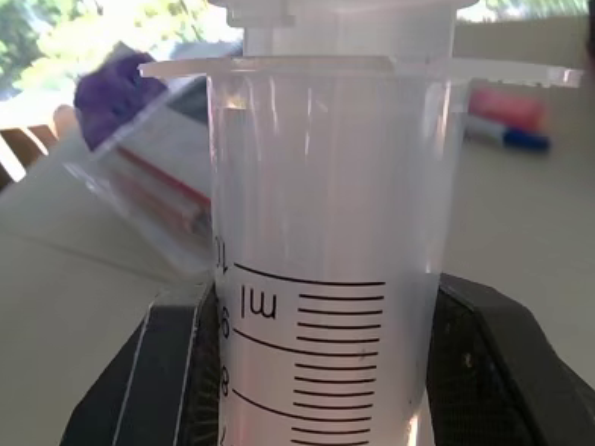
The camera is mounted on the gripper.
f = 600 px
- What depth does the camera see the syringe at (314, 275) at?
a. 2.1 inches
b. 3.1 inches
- b
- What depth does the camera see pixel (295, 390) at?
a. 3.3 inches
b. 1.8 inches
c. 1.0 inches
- a
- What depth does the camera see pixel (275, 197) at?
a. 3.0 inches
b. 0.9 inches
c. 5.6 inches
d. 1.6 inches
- a
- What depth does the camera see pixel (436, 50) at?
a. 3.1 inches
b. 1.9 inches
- a
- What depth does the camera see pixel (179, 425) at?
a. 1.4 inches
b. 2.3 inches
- b
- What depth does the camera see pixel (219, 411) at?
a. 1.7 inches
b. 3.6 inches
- b
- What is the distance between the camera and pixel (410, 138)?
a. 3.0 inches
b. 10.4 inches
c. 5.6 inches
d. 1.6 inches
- a
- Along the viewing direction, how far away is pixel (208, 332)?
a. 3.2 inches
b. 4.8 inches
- a
